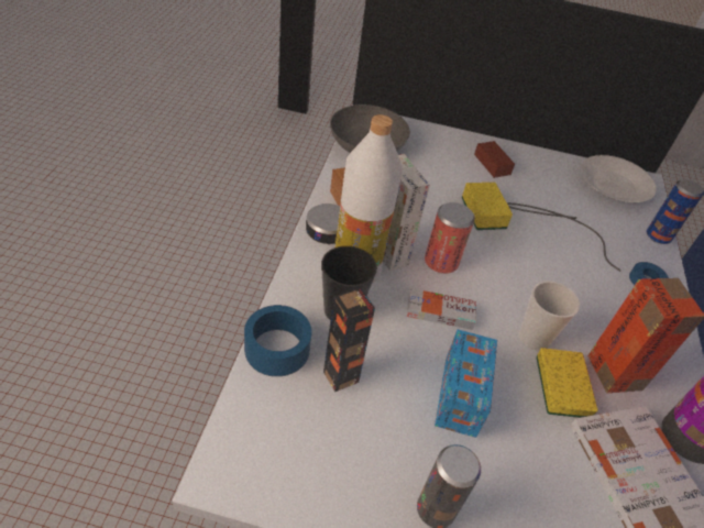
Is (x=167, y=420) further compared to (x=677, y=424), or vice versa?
(x=167, y=420)

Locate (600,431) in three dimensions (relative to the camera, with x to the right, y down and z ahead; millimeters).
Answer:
(366, 248, 891)

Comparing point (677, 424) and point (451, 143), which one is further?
point (451, 143)

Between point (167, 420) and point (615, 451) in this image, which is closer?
point (615, 451)

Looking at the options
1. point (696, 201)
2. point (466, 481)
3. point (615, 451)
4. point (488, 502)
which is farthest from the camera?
point (696, 201)

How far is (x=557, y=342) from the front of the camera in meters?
1.03

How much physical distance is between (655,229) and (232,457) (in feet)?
3.08

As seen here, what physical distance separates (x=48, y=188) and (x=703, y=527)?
238.0 cm

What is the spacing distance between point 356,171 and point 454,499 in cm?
47.2

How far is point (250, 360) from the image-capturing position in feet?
3.00

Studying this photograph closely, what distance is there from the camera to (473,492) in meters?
0.82

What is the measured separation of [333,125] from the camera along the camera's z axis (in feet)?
4.40

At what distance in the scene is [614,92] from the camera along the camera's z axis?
4.523ft

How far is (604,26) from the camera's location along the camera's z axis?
1.29 m

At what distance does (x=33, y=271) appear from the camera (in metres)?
2.08

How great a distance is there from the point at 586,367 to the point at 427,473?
325mm

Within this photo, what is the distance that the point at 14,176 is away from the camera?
2.41 m

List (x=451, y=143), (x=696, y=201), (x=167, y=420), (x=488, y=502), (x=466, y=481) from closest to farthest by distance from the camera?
(x=466, y=481) < (x=488, y=502) < (x=696, y=201) < (x=451, y=143) < (x=167, y=420)

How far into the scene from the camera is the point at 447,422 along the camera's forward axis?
87.4 cm

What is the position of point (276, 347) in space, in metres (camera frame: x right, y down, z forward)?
(-0.119, 0.131, 0.955)

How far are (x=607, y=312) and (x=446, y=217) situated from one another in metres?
0.35

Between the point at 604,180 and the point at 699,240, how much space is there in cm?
35.6

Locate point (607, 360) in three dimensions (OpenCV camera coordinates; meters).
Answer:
(0.406, 0.153, 0.958)
